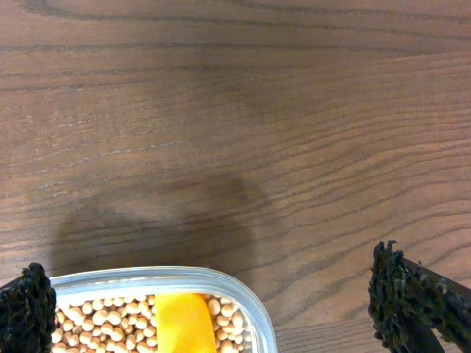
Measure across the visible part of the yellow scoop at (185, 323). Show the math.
Actual span: about 3.0 cm
Endpoints: (157, 325), (212, 322)
Span in pixels = sqrt((212 - 157)^2 + (325 - 322)^2) = 55 px
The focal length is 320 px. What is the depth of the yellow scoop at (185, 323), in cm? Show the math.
Distance = focal length * actual span / span in pixels = 320 * 3.0 / 55 = 17.5 cm
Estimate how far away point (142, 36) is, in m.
0.23
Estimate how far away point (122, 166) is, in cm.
22.7
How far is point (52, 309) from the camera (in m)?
0.10
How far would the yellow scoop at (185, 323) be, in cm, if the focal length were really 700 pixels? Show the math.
Distance = focal length * actual span / span in pixels = 700 * 3.0 / 55 = 38.2 cm
